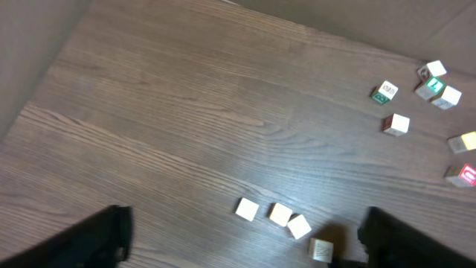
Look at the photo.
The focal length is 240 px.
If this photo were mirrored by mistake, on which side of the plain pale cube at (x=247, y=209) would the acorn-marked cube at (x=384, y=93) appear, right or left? left
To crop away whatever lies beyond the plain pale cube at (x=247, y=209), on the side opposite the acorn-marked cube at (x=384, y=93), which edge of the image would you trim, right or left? left
